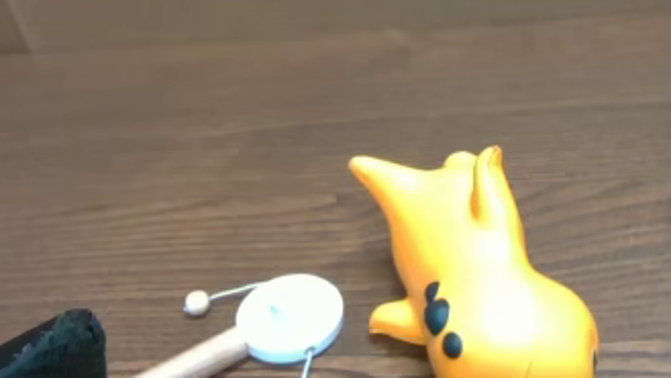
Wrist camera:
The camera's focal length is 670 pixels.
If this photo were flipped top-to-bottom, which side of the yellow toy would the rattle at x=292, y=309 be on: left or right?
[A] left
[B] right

[A]

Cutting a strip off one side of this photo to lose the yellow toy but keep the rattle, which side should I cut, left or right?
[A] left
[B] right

[B]

